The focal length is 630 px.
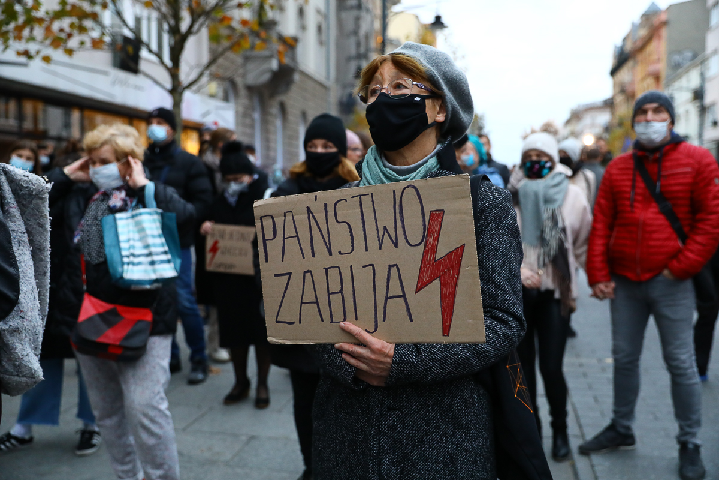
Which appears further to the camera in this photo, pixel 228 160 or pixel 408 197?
pixel 228 160

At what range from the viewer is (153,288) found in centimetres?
325

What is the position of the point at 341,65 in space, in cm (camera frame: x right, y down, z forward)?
(-85, -839, 3048)

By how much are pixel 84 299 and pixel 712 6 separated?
56.4 metres

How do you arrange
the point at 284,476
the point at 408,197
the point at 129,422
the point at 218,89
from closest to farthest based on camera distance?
the point at 408,197 < the point at 129,422 < the point at 284,476 < the point at 218,89

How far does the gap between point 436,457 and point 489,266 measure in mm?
568

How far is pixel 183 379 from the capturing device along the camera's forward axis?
19.4 ft

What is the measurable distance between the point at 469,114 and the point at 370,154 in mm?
351

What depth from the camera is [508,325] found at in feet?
6.02

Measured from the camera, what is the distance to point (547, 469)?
189 centimetres

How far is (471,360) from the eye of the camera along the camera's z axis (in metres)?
1.79

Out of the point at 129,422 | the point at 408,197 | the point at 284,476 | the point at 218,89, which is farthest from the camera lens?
the point at 218,89

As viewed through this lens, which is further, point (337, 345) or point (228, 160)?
point (228, 160)

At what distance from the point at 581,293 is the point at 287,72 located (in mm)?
12590

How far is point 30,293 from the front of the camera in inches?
76.2

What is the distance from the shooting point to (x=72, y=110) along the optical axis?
472 inches

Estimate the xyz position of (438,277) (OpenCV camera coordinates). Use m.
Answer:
(0.20, 0.10, 1.64)

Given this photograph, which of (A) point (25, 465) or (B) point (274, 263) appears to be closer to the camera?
(B) point (274, 263)

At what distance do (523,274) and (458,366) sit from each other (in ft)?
7.23

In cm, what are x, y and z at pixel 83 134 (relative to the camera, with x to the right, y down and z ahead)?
(-528, -202, 1213)

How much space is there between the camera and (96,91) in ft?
38.2

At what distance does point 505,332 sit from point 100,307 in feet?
7.11

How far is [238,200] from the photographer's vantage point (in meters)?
5.43
